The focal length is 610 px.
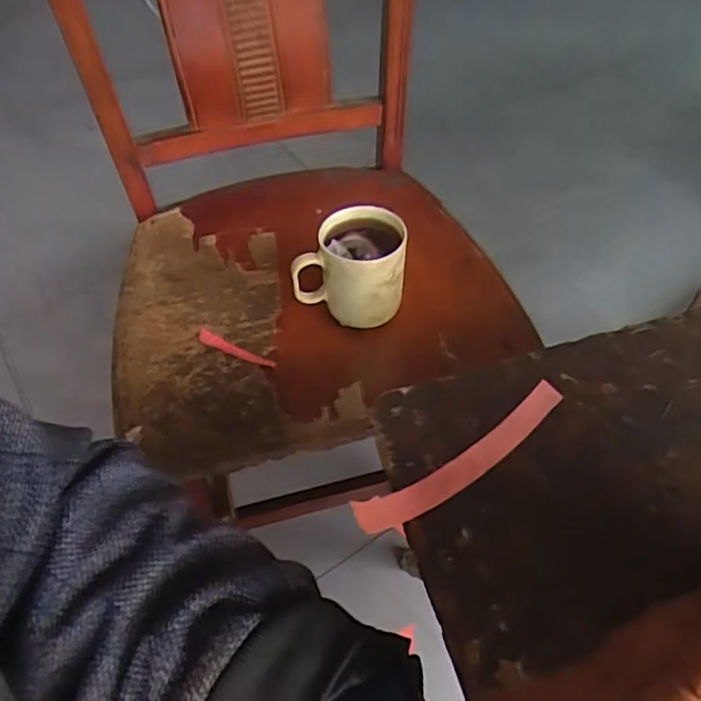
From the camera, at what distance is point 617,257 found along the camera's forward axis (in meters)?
1.339

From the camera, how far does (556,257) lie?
132.2 cm

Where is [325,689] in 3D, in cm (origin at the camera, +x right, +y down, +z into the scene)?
(-0.9, 12.6, 22.6)

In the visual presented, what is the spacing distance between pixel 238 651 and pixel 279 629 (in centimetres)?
1.8

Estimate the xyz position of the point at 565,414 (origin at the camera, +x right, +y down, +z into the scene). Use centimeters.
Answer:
(13.0, 3.8, 36.6)

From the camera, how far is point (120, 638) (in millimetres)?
245

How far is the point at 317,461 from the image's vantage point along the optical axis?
0.718 meters

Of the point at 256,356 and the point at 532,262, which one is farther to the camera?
the point at 532,262

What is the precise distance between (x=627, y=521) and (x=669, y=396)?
9.1 centimetres

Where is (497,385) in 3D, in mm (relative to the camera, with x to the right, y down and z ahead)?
(90, 21, 371)

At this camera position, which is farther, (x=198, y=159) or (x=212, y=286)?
(x=198, y=159)

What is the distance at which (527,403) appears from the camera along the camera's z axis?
349 mm

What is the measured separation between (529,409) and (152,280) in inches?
19.94

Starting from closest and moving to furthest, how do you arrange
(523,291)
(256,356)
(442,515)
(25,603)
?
(25,603)
(442,515)
(256,356)
(523,291)

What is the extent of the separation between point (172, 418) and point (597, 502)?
38.8 centimetres

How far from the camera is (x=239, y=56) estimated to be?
0.791 metres

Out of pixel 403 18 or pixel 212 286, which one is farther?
pixel 212 286

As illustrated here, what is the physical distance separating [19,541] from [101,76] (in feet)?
1.888

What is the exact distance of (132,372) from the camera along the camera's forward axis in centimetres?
61.8

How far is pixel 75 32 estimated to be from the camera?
62.5 cm

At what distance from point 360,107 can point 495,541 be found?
59.4 centimetres

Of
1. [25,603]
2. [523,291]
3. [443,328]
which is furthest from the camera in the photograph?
[523,291]

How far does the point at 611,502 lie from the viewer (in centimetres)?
33.3
